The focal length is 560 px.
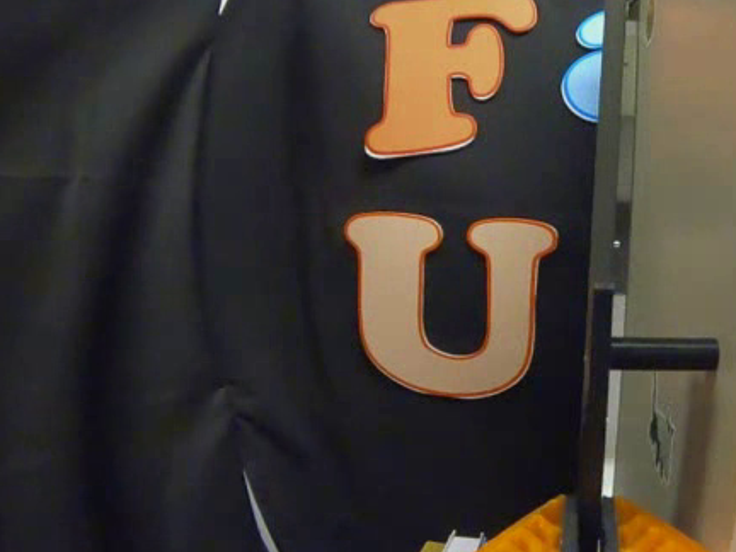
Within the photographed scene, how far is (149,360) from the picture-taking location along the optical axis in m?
0.860

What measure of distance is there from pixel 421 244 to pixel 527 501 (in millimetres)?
511

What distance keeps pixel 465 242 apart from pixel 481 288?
0.264ft

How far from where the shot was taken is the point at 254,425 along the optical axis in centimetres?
98.3

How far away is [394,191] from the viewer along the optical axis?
0.828 metres

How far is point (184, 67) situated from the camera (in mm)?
862

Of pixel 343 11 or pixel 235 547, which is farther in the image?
pixel 235 547

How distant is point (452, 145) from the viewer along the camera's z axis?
2.559ft

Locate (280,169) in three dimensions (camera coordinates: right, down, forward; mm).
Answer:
(-157, -195, 908)

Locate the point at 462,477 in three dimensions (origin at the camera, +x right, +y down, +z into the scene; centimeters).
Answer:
(13.4, 38.8, 86.3)

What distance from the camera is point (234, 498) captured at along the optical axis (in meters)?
0.994

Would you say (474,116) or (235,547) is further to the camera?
(235,547)

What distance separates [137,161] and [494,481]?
81.0 cm

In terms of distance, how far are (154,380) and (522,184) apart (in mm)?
698

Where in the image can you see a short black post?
[667, 356]

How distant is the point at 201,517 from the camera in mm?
935

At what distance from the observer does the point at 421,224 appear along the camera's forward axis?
0.816 m
